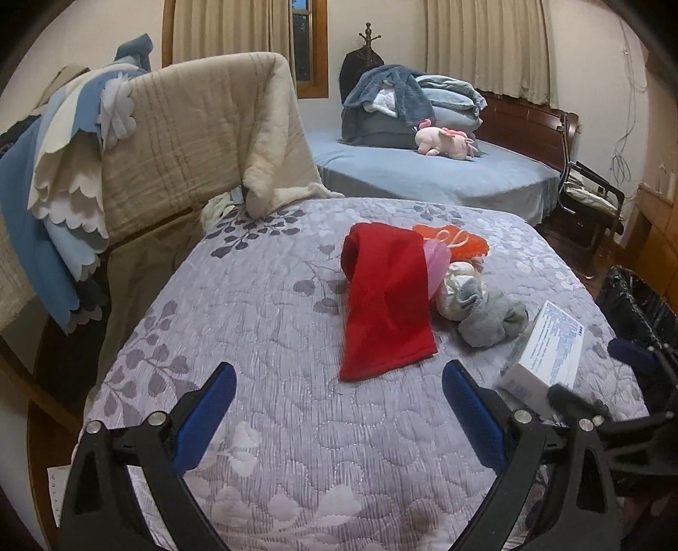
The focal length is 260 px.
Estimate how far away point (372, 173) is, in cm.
78.6
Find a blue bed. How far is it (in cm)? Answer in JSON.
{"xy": [444, 173], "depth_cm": 75.7}
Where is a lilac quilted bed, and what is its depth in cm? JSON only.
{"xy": [271, 321], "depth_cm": 22.6}
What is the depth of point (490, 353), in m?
0.194
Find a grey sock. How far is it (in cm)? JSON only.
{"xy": [492, 317], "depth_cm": 17.8}
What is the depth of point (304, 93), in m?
2.078
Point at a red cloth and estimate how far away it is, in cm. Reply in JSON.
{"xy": [385, 305], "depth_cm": 18.3}
